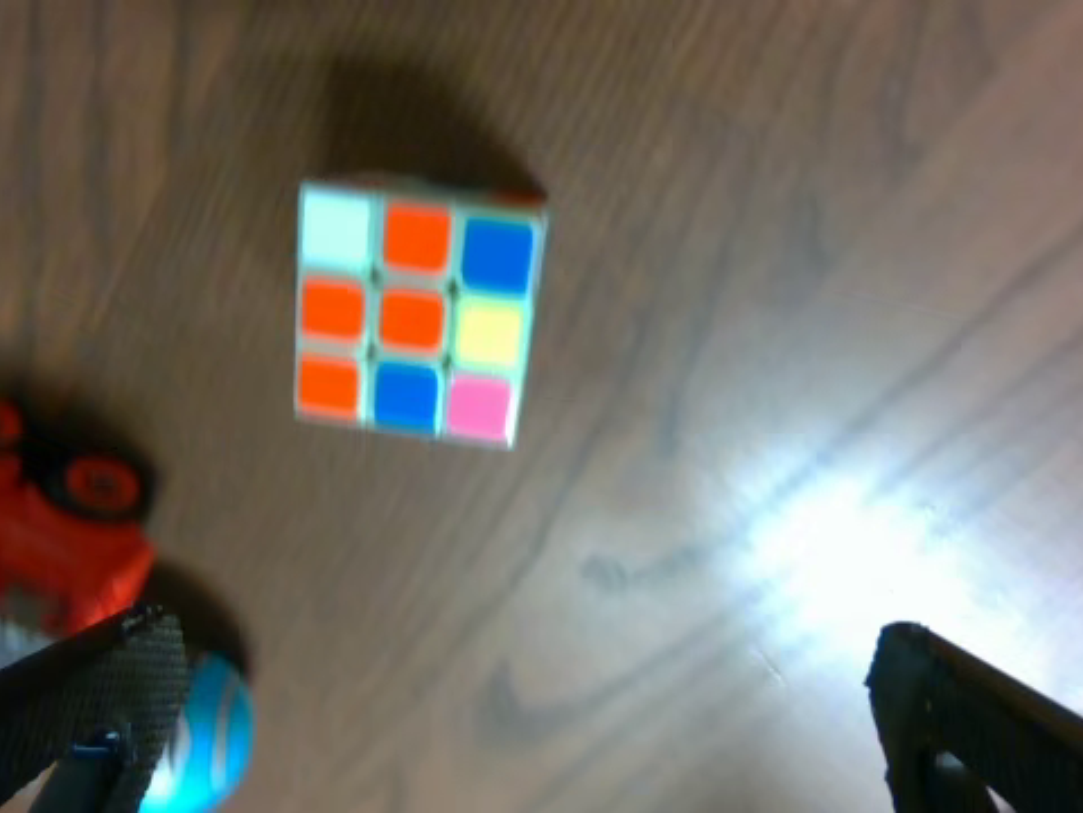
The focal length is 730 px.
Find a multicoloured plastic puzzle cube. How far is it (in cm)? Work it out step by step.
Pixel: (420, 258)
Edge pixels: (393, 429), (427, 187)
Apparent size = √((427 - 393)² + (429 - 187)²) = 244 px
True size ≈ 5.9 cm
Depth = focal length × true size / apparent size = 730 × 5.9 / 244 = 17.7 cm
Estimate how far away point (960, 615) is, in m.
0.253
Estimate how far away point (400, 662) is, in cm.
27.8
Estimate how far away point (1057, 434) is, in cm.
22.8
